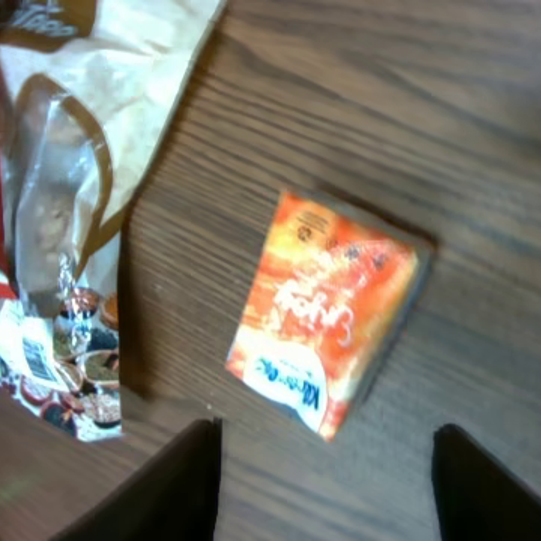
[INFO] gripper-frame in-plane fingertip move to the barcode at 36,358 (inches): 5 left, then 2 down
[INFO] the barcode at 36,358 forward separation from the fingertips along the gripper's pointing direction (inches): 4
